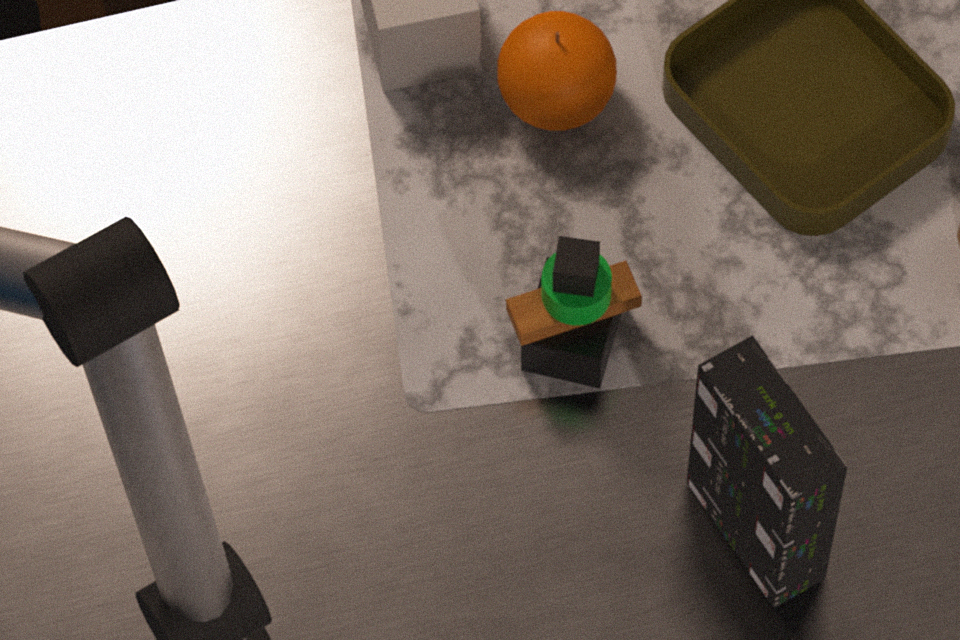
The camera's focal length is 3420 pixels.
1. Looking at the picture, what's the actual width of the block at (576, 266) in centimetres? No need to be exact. Spell it out.
Three centimetres.
2. What's the distance to the box at (764, 471) from the camera position in centimetres? No need to be exact. Spell it out.
Two hundred one centimetres.
